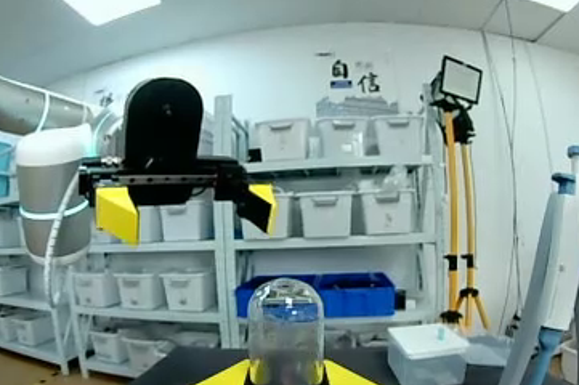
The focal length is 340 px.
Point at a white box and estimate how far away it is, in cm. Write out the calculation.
Location: (326, 210)
Endpoints: (302, 214), (350, 214)
Size in pixels = 350 - 302 = 48 px
Actual size ≈ 24.3 cm
Depth = focal length * actual size / size in pixels = 340 * 24.3 / 48 = 172.1 cm
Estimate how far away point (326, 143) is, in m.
1.80
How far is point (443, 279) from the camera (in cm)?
167.1
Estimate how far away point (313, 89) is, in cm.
229.3
